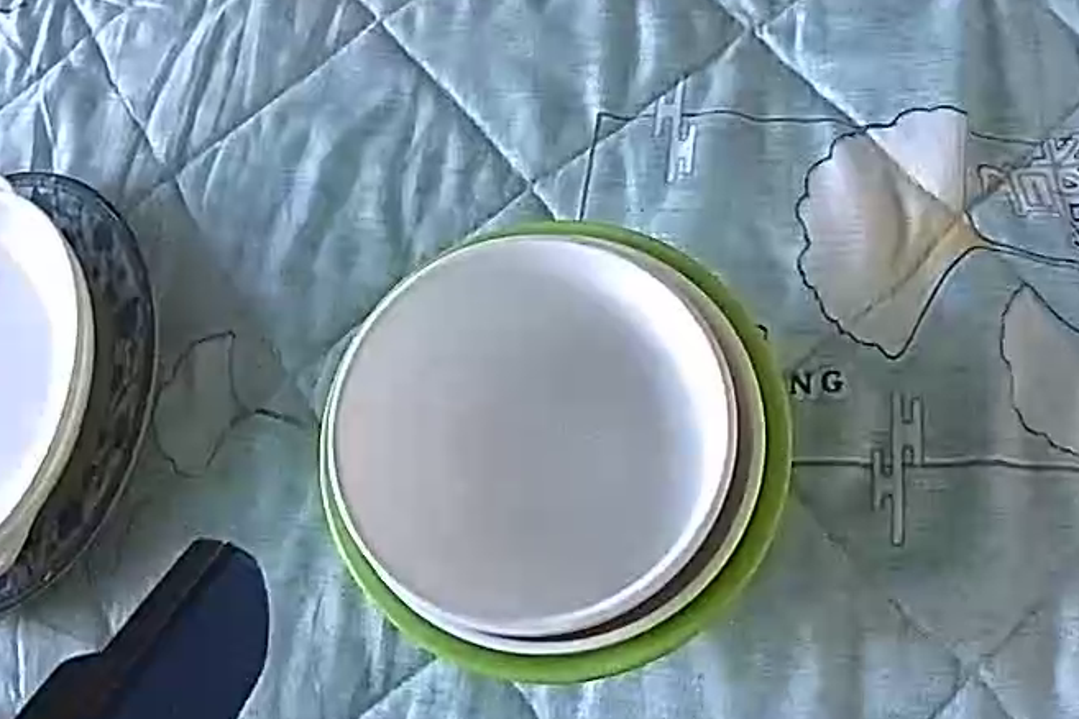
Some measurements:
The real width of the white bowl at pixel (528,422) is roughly 10.4 cm.
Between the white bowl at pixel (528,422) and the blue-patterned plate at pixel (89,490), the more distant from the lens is the blue-patterned plate.
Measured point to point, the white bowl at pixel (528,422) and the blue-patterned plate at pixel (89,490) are 17.5 cm apart.
